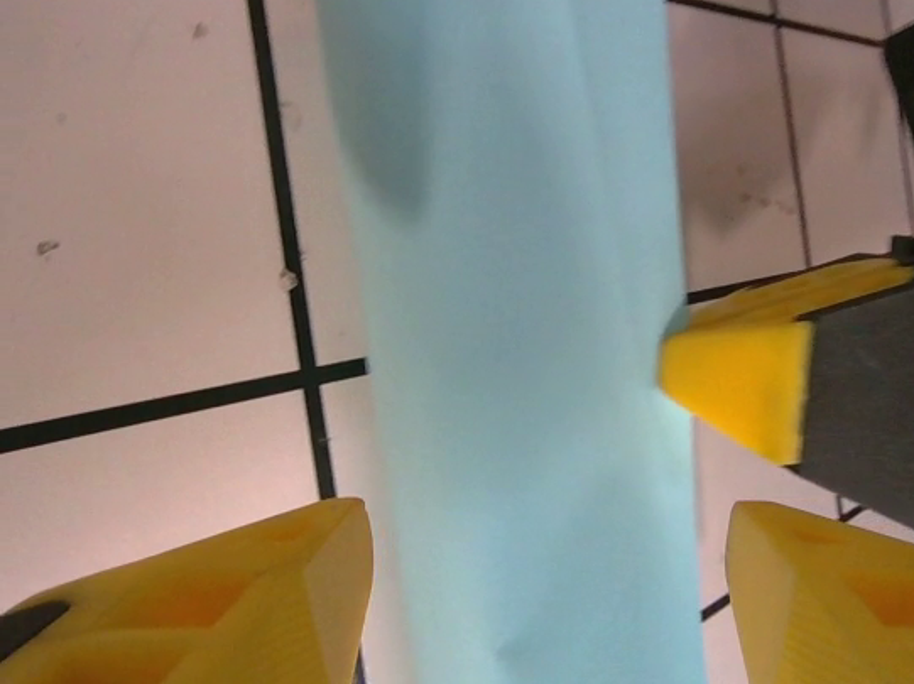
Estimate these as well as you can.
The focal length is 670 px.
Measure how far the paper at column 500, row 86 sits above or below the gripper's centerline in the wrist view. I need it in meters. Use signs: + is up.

0.047

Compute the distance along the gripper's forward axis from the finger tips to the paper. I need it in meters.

0.082

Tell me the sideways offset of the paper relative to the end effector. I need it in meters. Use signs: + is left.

0.010

